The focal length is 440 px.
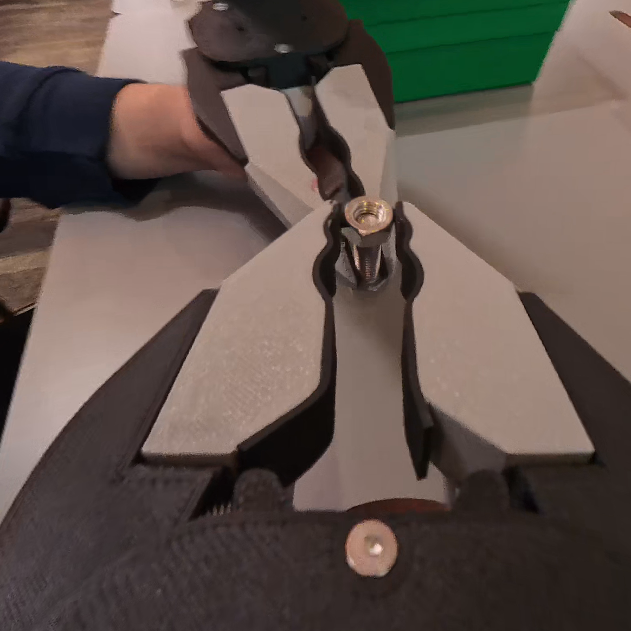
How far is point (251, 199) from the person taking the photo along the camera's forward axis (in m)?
0.319

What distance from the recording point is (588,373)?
0.241 feet

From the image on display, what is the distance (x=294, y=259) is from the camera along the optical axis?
0.105 m

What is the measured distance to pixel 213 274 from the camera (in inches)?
11.27

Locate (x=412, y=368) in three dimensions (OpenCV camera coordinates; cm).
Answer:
(1.8, 0.9, 7.8)

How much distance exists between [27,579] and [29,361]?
0.786 ft

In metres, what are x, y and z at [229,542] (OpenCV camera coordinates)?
(-0.009, 0.025, 0.056)

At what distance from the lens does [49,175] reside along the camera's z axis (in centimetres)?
31.4

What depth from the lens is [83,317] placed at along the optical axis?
11.00 inches

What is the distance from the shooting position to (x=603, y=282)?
0.824 feet

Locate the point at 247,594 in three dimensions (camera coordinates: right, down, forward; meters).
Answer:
(-0.006, 0.028, 0.052)

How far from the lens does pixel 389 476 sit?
213 millimetres

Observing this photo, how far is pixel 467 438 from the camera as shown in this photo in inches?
2.66

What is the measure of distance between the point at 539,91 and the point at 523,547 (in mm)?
435
